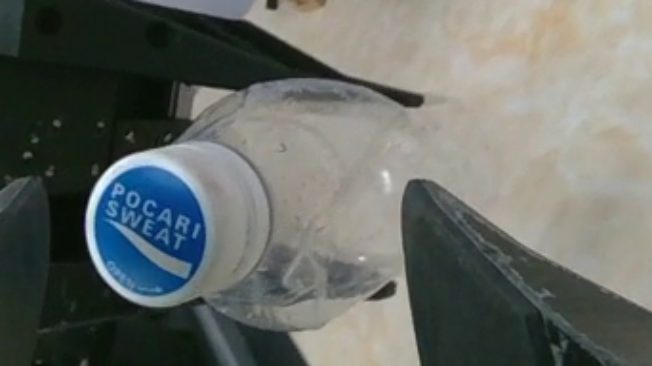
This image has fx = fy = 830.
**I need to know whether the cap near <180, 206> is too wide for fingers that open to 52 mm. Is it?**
No

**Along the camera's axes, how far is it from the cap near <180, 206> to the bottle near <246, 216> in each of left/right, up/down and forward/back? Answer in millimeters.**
right 12, down 3, forward 9

